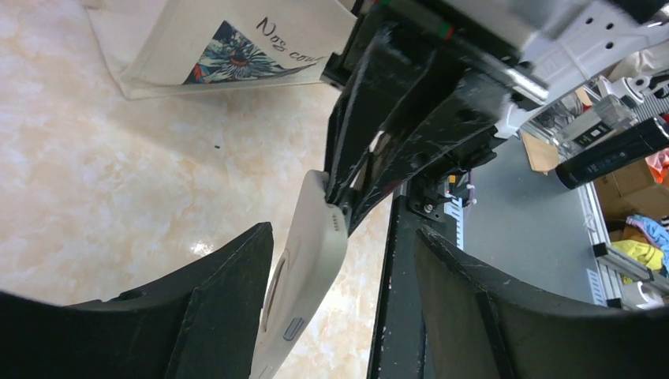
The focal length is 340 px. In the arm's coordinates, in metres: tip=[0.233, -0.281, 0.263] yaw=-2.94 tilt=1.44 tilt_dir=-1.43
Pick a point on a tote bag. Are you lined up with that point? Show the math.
Tote bag: pixel (182, 46)
Where the gripper would land if it went straight down: (337, 236)
Error right in the image ≈ -0.112 m
Error up in the image ≈ 0.245 m
Image right, in the arm's axes = (cos(yaw), sin(yaw)) = (cos(-2.94), sin(-2.94)) = (-0.980, -0.200)
Image up, in the arm's axes = (-sin(yaw), cos(yaw)) = (0.200, -0.980)
Move = error right × image right + error up × image up = -0.112 × (-0.980, -0.200) + 0.245 × (0.200, -0.980) = (0.159, -0.218) m
Target = tip + move = (0.233, -0.281) + (0.159, -0.218) = (0.392, -0.499) m
Distance to move = √(0.159² + (-0.218)²) = 0.270 m
Lined up (within 0.02 m)? 0.270 ≥ 0.02, so no
